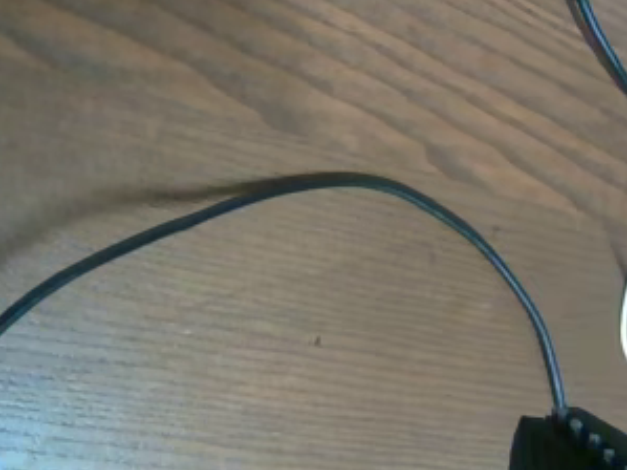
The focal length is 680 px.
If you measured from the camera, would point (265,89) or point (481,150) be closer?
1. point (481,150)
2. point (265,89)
2
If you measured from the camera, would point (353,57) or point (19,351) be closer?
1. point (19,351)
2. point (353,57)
1
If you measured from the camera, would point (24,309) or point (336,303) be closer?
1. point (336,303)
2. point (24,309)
2
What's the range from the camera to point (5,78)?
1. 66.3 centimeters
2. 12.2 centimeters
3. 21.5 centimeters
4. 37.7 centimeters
3
